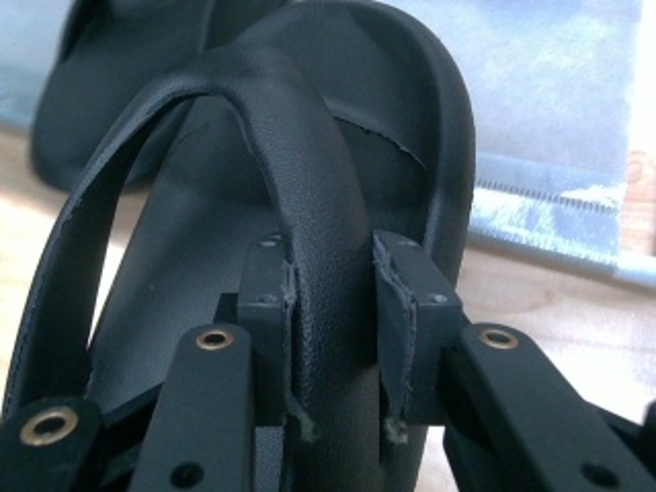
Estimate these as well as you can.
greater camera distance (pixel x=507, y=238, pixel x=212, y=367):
pixel x=507, y=238
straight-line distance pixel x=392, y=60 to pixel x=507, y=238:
9 centimeters
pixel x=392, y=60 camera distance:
17 centimeters
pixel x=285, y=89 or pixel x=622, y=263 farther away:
pixel x=622, y=263
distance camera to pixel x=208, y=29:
21 centimeters
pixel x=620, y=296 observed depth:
18 centimeters
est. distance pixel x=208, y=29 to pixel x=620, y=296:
21 centimeters
